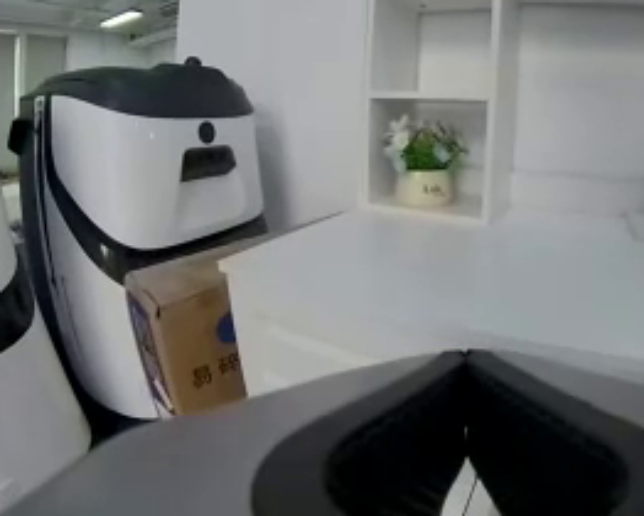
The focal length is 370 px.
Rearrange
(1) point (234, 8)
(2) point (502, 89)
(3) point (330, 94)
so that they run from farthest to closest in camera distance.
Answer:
(1) point (234, 8)
(3) point (330, 94)
(2) point (502, 89)

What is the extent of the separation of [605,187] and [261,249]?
2.450 feet

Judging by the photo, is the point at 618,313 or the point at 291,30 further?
the point at 291,30

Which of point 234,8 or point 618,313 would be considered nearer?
point 618,313

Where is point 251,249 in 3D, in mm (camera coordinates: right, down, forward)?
(-111, -13, 624)

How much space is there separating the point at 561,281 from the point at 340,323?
11.30 inches

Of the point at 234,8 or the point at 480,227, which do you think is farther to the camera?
the point at 234,8

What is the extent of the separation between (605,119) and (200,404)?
103.8 centimetres

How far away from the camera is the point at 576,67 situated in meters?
0.622

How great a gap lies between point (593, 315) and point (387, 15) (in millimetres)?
723

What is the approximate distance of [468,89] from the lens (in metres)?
0.805

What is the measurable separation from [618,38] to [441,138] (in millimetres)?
487

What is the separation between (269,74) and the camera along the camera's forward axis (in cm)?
119.8

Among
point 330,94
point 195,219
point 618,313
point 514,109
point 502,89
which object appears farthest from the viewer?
point 330,94

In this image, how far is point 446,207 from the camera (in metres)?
0.741

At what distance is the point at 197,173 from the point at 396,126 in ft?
1.639

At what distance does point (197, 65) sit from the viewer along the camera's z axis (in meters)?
0.887

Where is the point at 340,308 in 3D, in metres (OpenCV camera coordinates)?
(0.020, 0.059, 0.452)

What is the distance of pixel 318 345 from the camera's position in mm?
501

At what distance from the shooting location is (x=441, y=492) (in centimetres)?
10.2

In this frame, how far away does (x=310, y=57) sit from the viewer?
3.504ft

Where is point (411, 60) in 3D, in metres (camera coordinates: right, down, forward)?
(0.199, -0.492, 0.824)

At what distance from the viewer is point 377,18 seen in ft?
2.201
